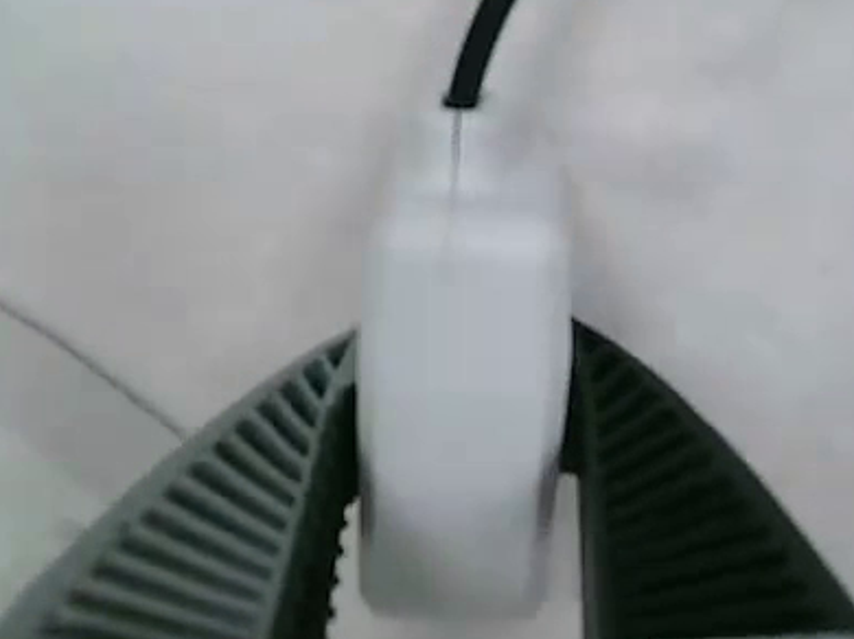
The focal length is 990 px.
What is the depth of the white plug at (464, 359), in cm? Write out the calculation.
Actual size: about 5.5 cm
Opposite edges: (464, 114), (464, 616)
Size in pixels = 616 - 114 = 502 px
Distance from the camera = focal length * actual size / size in pixels = 990 * 5.5 / 502 = 10.8 cm
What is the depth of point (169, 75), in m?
0.118
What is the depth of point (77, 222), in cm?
12.7
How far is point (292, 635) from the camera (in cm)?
8.2
